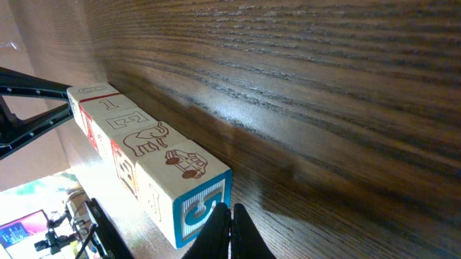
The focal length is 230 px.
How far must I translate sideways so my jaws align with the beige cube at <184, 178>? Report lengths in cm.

1.7 cm to the left.

